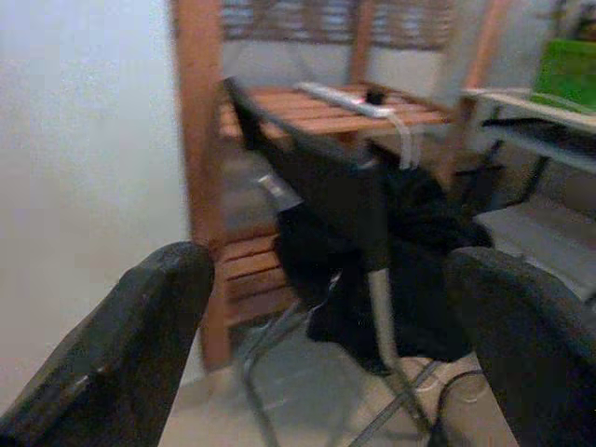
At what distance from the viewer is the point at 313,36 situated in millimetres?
1037

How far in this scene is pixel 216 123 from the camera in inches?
23.03

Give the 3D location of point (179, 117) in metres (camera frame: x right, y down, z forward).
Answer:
(-0.176, -0.153, 0.541)

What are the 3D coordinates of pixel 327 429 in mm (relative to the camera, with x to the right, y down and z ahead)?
(61, 466, 841)

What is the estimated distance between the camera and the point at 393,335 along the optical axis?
0.505 metres

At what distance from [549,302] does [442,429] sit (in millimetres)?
877

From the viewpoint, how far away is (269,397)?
0.886m

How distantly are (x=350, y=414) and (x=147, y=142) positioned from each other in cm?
73.9

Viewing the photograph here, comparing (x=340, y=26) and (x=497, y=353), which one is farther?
(x=340, y=26)

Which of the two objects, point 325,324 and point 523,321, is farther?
point 325,324

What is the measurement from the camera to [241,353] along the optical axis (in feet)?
3.169

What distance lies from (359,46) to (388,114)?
0.408 meters

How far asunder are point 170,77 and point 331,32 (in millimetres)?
699

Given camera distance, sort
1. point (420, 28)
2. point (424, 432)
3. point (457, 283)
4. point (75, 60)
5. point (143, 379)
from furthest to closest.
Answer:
point (420, 28), point (424, 432), point (75, 60), point (457, 283), point (143, 379)

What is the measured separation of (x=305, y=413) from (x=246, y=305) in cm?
29.0

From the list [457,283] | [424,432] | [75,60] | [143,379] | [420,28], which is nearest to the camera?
[143,379]

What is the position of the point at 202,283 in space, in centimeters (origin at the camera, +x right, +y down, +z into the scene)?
(-2.5, 1.5, 9.5)

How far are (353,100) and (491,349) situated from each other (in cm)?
80.6

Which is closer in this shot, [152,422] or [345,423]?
[152,422]

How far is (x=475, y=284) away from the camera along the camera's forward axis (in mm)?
88

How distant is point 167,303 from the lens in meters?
0.075

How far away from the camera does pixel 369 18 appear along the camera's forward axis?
43.31 inches

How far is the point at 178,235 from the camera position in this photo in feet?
2.039
